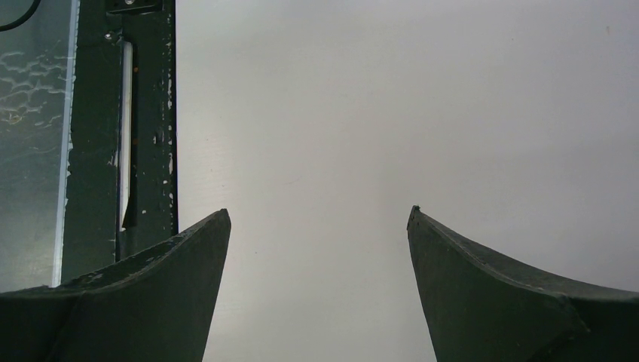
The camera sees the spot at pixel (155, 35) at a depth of 406 mm.
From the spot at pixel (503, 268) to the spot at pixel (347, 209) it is 261 mm.
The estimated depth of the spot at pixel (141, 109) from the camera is 382 mm.
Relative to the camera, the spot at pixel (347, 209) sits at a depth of 345 mm.
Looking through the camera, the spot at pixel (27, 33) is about 411 mm away.
